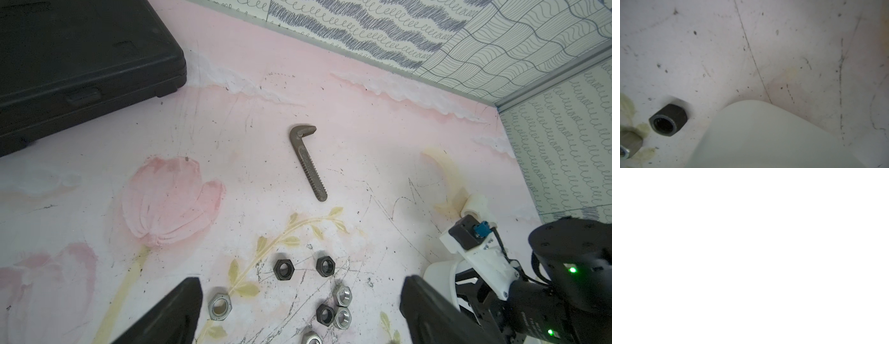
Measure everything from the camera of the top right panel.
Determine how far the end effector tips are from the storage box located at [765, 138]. 42 millimeters
